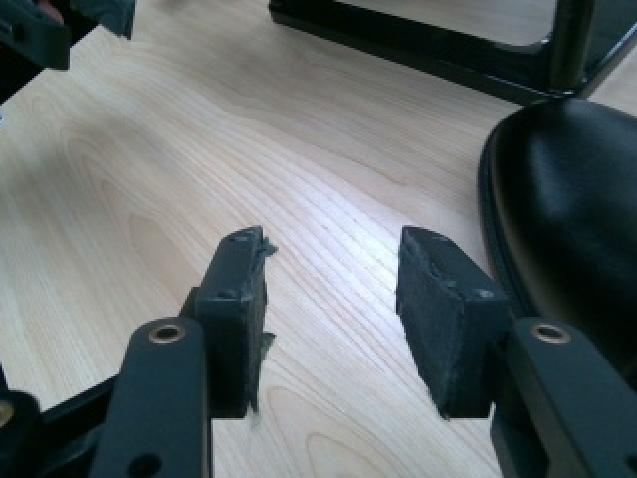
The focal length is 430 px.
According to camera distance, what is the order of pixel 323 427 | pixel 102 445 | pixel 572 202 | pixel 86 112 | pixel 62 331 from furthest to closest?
1. pixel 86 112
2. pixel 62 331
3. pixel 323 427
4. pixel 572 202
5. pixel 102 445

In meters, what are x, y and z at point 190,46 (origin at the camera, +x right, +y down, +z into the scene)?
(-0.123, -0.184, 0.407)

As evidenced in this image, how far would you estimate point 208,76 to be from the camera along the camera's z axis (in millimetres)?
371

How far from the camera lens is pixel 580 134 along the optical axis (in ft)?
0.558

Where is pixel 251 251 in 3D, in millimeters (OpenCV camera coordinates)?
(-14, 3, 90)

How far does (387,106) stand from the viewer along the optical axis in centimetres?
28.4

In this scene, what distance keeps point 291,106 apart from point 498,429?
279 millimetres

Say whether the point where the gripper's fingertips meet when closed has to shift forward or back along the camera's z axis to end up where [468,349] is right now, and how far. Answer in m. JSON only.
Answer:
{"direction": "back", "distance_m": 0.037}

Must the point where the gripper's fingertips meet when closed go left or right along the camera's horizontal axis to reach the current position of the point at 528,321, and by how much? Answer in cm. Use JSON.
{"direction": "right", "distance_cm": 3.1}

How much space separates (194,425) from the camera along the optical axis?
0.051 m

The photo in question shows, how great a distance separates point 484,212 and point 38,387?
27.4 cm

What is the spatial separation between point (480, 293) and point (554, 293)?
3.78 inches

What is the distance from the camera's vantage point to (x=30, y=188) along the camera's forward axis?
0.373m

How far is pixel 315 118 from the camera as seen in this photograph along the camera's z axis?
30.0 centimetres

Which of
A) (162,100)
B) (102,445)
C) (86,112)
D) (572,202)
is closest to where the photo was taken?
(102,445)

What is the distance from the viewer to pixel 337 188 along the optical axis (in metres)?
0.262

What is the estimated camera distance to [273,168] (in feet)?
0.944

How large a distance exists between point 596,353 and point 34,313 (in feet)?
1.081

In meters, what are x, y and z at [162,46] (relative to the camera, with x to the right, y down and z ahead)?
(-0.157, -0.193, 0.426)

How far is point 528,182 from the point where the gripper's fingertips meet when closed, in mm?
103

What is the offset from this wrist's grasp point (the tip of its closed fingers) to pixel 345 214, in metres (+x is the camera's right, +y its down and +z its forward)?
(0.012, -0.021, 0.137)

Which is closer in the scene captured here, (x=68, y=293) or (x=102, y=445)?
(x=102, y=445)

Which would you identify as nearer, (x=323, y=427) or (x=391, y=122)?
(x=323, y=427)

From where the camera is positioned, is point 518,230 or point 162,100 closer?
point 518,230

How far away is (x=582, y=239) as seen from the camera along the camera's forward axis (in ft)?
0.483

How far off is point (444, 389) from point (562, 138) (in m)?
0.136

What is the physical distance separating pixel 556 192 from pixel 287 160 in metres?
0.169
